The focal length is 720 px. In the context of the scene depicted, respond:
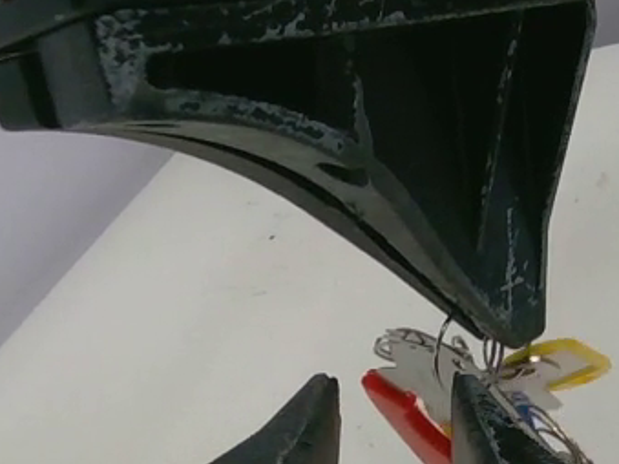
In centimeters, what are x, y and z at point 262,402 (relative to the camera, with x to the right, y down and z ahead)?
(-2.9, 10.8, 45.0)

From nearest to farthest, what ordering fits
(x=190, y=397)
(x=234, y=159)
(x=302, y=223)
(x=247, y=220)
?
(x=234, y=159), (x=190, y=397), (x=302, y=223), (x=247, y=220)

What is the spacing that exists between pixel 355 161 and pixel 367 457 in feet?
0.956

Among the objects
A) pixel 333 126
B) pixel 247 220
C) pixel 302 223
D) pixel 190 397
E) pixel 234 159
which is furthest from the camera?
pixel 247 220

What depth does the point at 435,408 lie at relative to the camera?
180 millimetres

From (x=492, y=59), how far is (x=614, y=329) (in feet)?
0.897

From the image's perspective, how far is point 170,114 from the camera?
91 millimetres

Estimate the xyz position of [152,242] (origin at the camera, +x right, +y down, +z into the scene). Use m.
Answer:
(-0.150, 0.011, 0.719)

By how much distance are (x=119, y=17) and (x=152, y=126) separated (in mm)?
18

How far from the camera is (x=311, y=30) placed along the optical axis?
10.1 cm

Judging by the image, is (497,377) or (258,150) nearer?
(258,150)

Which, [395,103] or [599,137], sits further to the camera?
[599,137]

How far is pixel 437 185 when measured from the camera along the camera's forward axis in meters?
0.140

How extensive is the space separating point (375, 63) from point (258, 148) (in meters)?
0.030

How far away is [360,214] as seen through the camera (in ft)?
0.443

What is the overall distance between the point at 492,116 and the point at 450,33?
0.057 feet

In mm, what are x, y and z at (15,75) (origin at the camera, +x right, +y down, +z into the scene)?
(-42, -22, 112)

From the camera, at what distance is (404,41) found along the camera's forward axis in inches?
5.16

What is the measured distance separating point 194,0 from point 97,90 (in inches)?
0.62

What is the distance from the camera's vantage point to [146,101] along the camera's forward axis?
89 millimetres

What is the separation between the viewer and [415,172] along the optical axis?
0.135 metres

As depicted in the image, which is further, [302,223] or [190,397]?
[302,223]

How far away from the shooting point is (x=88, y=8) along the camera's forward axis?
0.282ft
